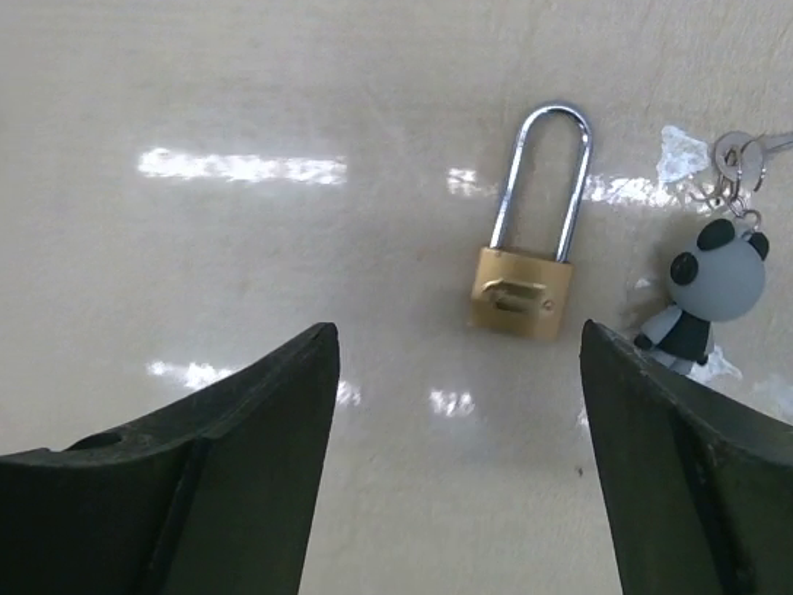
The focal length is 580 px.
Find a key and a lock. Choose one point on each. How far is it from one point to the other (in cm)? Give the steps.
Key: at (764, 148), depth ≈ 17.7 cm
Lock: at (521, 286), depth ≈ 18.0 cm
Offset in the image plane ≈ 8.7 cm
Depth offset = 18.0 - 17.7 = 0.3 cm
Total distance = sqrt(offset in the image plane^2 + depth offset^2) = sqrt(8.7^2 + 0.3^2) = 8.7 cm
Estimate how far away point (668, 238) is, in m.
0.18
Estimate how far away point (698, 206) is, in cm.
18.2
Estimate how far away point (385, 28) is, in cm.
18.2
